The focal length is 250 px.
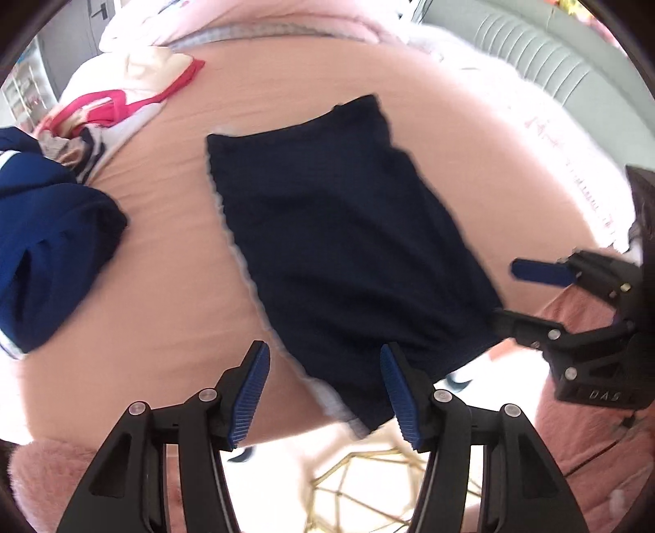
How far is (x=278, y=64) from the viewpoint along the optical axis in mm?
455

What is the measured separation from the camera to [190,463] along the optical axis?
46 millimetres

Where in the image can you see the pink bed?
(164, 287)

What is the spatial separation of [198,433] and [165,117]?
516 mm

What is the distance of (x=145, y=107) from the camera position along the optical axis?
308 mm

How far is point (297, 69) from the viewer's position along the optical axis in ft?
1.446

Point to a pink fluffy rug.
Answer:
(594, 451)

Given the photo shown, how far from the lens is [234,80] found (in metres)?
0.400

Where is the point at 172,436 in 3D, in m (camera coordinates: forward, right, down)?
(0.059, -0.051, 0.052)

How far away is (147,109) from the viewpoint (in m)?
0.313

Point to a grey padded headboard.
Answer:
[512, 53]

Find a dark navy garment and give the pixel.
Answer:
(340,246)

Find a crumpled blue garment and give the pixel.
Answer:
(49, 246)

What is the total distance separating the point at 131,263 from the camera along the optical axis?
211 mm

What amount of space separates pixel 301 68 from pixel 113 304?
61.1 cm

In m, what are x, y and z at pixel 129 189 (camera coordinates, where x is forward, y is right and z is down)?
(0.256, -0.275, -0.127)

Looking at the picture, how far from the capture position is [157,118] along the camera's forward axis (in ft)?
1.071
